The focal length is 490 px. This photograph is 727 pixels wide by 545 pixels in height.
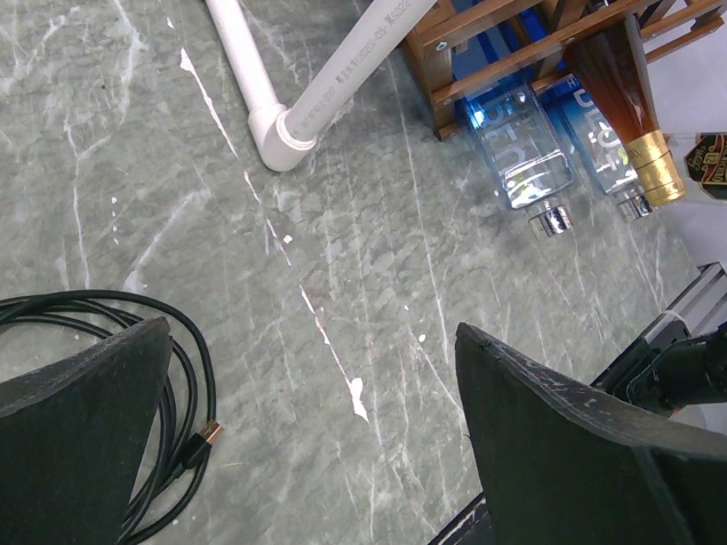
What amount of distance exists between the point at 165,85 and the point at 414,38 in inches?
7.56

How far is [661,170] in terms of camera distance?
43.8 cm

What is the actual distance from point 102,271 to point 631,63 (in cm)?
45.0

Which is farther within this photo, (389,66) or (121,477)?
(389,66)

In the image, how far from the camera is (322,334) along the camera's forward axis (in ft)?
1.24

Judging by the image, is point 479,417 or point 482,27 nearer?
point 479,417

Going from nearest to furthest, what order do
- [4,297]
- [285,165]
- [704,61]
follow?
1. [4,297]
2. [285,165]
3. [704,61]

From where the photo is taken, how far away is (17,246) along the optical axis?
28.4 centimetres

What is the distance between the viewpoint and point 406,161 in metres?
0.48

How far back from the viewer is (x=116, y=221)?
31.9cm

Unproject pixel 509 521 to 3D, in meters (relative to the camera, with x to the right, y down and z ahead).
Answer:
(0.031, 0.053, 0.105)

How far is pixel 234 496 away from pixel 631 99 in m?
0.45

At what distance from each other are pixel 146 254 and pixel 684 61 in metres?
0.75

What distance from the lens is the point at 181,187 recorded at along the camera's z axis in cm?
35.1

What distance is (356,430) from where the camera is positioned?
1.207 ft

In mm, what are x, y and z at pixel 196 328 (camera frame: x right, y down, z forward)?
(-111, 37, 320)

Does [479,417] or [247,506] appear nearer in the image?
[479,417]

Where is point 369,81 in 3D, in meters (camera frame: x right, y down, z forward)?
(0.006, -0.189, 0.489)

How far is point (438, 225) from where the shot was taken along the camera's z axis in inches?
18.83

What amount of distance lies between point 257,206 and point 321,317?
0.327 feet

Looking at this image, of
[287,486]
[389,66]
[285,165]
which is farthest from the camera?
[389,66]

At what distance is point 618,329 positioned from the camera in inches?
22.96

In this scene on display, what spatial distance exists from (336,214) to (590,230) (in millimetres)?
355
